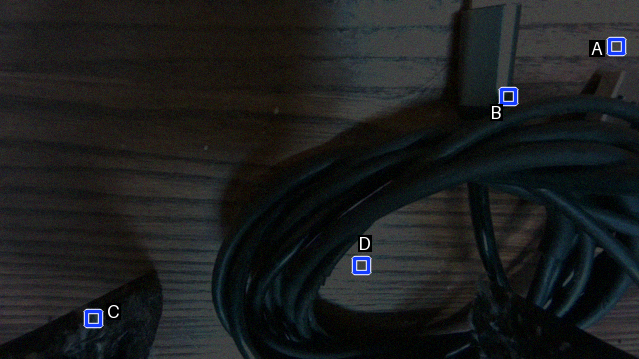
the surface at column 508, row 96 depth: 72 mm
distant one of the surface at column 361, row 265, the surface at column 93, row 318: the surface at column 361, row 265
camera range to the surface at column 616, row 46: 80 mm
